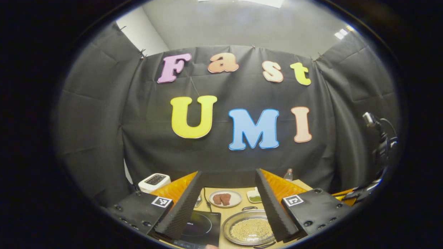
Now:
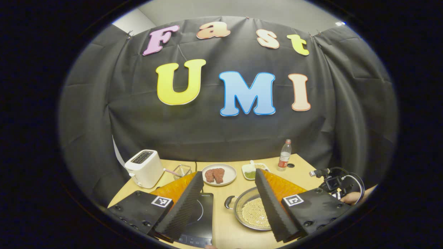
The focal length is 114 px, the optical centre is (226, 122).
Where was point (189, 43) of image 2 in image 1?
[201, 76]
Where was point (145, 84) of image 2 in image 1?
[160, 113]
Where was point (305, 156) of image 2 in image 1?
[307, 180]
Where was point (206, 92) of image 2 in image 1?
[216, 127]
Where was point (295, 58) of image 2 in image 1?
[298, 90]
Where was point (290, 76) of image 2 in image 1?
[292, 109]
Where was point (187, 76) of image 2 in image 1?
[200, 111]
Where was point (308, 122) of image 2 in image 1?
[309, 150]
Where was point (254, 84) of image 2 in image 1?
[260, 121]
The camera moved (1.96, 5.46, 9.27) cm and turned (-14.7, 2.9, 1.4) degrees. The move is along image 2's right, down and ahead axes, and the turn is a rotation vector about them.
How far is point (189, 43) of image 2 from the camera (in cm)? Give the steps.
Match in image 1: (201, 76)
Lens distortion: too large to triangulate
Estimated depth ≈ 61.6 cm
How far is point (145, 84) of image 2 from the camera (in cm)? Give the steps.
Match in image 1: (160, 113)
Lens distortion: too large to triangulate
Estimated depth ≈ 63.7 cm
